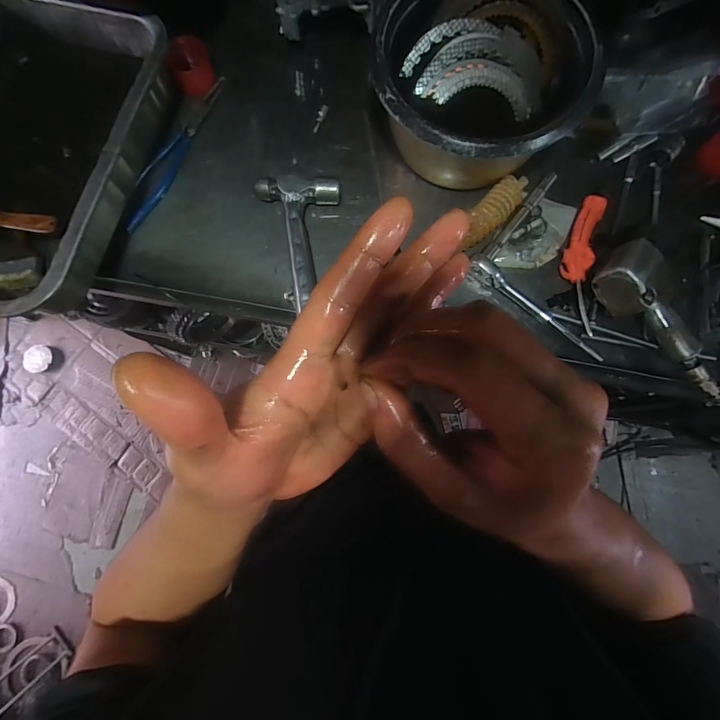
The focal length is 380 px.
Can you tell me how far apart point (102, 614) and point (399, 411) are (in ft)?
0.999

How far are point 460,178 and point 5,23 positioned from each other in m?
0.777

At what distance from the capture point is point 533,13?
521 millimetres

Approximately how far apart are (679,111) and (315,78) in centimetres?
64.1

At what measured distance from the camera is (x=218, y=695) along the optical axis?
0.205 meters

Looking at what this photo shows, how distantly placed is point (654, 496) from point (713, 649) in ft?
4.345

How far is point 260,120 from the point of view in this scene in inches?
24.71

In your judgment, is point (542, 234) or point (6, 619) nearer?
point (542, 234)

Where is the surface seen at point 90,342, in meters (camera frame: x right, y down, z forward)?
(-1.050, -0.068, 1.461)

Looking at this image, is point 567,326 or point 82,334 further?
point 82,334

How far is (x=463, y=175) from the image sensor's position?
566mm

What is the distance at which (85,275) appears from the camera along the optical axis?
522mm

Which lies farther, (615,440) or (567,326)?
(615,440)

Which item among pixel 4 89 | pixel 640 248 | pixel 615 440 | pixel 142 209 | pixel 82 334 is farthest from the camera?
pixel 82 334

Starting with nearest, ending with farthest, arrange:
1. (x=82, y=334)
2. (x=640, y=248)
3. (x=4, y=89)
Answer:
(x=640, y=248)
(x=4, y=89)
(x=82, y=334)

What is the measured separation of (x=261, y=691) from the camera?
0.665 feet

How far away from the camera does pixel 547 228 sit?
1.984 ft

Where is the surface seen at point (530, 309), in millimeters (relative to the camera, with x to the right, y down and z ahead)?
(257, -75, 565)

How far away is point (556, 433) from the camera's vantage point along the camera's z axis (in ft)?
0.459

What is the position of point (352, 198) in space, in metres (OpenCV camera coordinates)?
(-0.012, -0.265, 0.617)

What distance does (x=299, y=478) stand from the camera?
202mm

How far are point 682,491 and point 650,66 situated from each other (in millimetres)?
1315

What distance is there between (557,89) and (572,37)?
64 millimetres
